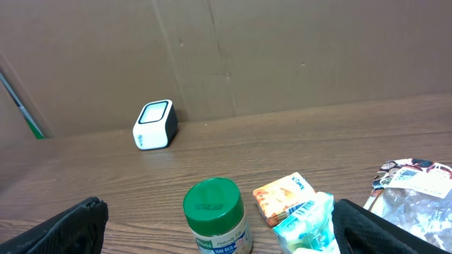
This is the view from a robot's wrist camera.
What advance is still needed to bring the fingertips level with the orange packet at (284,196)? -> Estimated 17 cm.
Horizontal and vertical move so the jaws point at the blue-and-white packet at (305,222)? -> Shift 8 cm to the right and 12 cm down.
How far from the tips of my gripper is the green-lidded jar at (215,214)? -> roughly 15 cm
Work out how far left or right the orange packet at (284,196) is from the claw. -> Something like 8 cm to the right.
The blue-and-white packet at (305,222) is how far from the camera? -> That's 24 cm.
